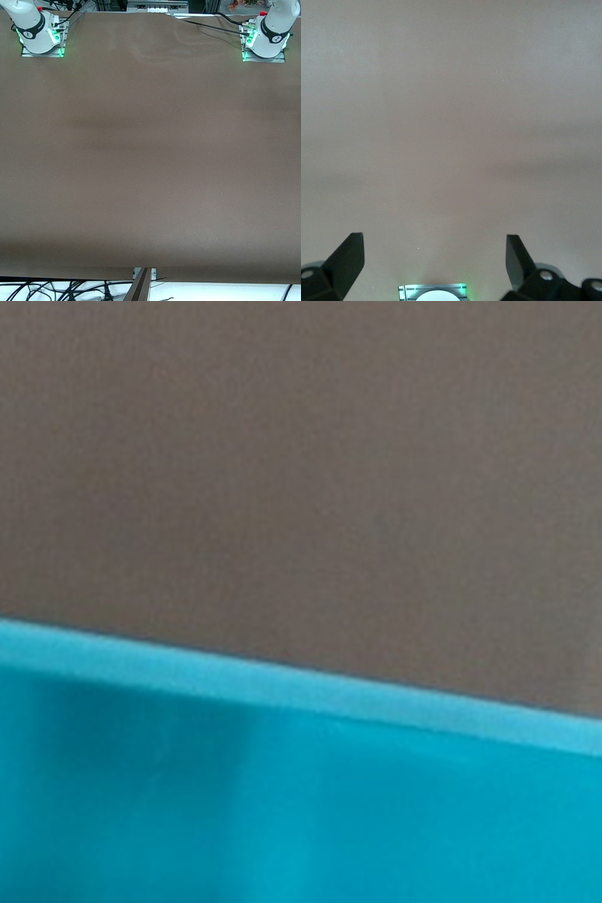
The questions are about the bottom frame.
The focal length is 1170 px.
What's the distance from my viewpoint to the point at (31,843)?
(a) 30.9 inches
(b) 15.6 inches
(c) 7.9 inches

c

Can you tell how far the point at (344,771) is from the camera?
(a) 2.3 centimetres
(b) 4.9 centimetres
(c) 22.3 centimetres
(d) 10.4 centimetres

c

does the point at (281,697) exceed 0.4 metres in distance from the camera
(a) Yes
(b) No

b

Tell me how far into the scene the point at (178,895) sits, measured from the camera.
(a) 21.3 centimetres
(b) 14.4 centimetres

a

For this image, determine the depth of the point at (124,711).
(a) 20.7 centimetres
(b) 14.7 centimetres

a

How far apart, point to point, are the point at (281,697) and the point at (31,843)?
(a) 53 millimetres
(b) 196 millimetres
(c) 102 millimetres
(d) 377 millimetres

a

